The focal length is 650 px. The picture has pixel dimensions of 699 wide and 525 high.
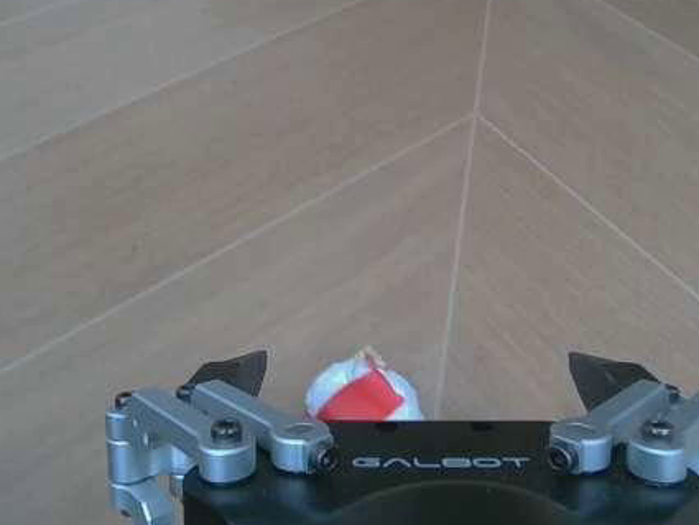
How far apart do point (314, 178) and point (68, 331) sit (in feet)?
0.462

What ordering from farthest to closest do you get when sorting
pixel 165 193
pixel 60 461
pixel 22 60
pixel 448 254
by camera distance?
pixel 22 60 → pixel 165 193 → pixel 448 254 → pixel 60 461

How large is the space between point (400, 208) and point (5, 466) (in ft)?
0.679

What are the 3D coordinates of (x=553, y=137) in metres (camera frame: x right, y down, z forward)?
(0.115, -0.070, 0.353)

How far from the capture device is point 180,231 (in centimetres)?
33.4

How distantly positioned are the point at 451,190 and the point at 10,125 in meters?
0.266

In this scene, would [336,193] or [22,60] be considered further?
[22,60]

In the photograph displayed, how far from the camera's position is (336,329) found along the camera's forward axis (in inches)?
11.63

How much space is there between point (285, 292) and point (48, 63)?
0.249 m

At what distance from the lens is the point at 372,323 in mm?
296

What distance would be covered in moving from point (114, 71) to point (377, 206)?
20.5 centimetres

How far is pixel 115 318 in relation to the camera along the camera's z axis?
1.012 ft

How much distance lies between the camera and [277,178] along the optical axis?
0.349 meters

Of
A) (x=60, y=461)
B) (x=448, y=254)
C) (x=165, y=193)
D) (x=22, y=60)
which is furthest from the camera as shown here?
(x=22, y=60)

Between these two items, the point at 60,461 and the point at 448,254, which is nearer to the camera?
the point at 60,461

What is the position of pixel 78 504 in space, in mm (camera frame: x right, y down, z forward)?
(-105, 93, 261)

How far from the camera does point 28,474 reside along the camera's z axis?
10.64 inches

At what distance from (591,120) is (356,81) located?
0.466 feet

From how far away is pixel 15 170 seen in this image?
369 millimetres

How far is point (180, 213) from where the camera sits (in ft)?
1.121

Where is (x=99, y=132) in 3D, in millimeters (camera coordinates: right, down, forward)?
(-147, -77, 382)

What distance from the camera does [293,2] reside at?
0.444 meters

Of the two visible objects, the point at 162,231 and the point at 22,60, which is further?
the point at 22,60
